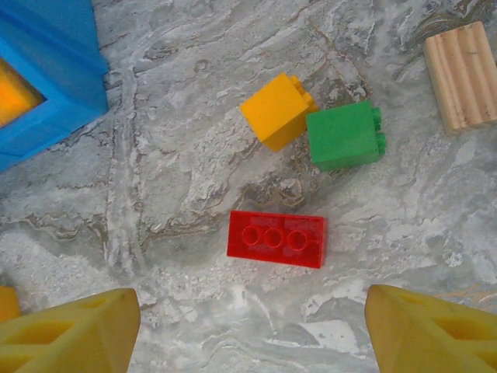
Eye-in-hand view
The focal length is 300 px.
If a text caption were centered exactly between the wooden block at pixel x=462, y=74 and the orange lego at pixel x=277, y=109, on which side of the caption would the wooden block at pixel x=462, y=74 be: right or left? right
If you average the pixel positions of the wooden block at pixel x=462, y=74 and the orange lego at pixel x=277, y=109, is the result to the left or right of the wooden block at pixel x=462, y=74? left
